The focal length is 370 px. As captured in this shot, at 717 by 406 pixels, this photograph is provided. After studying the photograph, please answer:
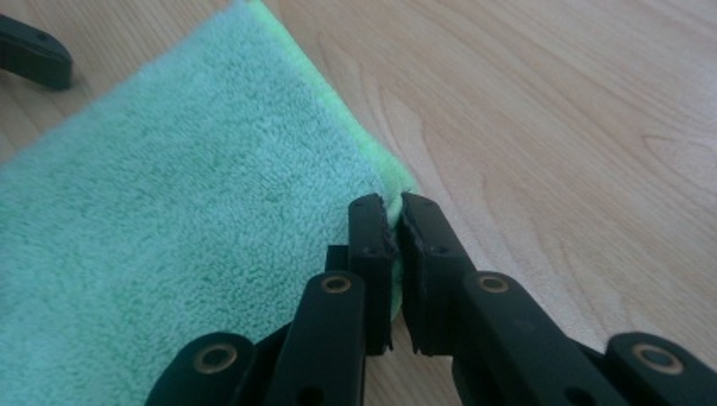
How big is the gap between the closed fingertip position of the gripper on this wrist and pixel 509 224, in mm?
40

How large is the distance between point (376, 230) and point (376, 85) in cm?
8.2

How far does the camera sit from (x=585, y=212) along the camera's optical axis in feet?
0.381

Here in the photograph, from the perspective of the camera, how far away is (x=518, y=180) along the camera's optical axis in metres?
0.122

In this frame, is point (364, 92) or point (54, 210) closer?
point (54, 210)

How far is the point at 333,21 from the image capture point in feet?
0.517

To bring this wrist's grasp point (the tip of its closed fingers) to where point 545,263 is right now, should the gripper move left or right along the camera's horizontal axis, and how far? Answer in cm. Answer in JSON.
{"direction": "right", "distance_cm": 4.8}

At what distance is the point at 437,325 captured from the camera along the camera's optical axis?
73mm

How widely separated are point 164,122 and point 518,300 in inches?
4.08

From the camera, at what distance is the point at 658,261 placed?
10.9 cm

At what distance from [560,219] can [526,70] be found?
0.197 feet

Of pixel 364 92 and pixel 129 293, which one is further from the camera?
pixel 364 92

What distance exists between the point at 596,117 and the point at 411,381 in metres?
0.109

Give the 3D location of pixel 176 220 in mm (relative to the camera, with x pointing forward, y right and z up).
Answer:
(100, -50, -5)

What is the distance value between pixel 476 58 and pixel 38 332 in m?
0.165

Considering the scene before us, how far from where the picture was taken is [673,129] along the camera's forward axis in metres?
0.124

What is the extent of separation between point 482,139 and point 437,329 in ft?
0.258

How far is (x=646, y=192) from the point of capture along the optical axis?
0.384 feet

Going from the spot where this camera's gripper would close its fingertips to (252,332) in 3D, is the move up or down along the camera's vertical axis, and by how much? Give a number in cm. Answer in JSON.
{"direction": "down", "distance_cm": 2.5}

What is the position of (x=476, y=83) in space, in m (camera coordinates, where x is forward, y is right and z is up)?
(0.139, 0.045, 0.045)

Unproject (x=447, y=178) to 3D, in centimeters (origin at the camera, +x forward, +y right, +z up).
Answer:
(12.5, 3.0, 0.8)

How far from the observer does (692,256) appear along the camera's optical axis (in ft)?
0.355

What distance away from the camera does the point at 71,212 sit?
0.105 meters

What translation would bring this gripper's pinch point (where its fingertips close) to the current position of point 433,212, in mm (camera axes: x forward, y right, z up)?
(-26, 9, 4)
